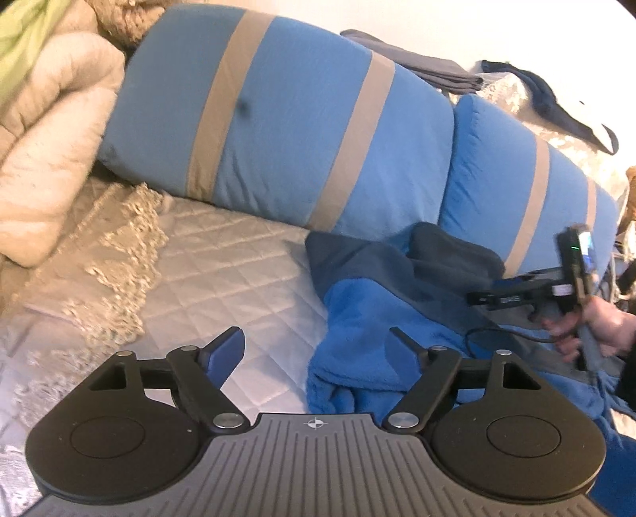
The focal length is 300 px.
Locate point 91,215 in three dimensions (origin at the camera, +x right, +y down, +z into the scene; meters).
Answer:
(-0.315, -0.070, 0.319)

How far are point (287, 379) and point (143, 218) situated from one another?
27.5 cm

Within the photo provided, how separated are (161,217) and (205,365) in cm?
33.2

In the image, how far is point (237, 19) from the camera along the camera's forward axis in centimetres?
31.4

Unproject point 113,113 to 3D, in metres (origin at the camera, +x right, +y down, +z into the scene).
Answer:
(-0.296, -0.222, 0.312)

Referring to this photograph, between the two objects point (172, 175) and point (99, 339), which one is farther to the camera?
point (172, 175)

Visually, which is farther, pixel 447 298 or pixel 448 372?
pixel 447 298

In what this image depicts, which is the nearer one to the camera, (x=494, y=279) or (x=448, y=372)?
(x=448, y=372)

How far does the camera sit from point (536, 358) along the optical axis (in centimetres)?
32.1

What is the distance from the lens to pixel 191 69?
0.32 m

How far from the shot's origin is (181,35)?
30.5cm

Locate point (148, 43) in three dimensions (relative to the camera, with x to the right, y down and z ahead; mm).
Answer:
(-260, -343, 299)

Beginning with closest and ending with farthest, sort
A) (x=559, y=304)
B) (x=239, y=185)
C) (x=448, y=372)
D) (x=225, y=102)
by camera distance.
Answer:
(x=448, y=372)
(x=559, y=304)
(x=225, y=102)
(x=239, y=185)

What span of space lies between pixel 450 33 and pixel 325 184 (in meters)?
0.63

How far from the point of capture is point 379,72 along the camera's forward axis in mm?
377

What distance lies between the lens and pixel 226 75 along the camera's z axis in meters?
0.33

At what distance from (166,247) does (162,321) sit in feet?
0.38

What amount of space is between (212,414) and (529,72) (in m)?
0.84

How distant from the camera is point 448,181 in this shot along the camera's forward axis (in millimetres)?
465

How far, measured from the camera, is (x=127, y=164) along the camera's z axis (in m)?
0.35

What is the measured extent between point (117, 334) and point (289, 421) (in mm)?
237

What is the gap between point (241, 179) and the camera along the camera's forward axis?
15.67 inches

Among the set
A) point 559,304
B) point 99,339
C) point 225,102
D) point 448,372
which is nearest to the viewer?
point 448,372
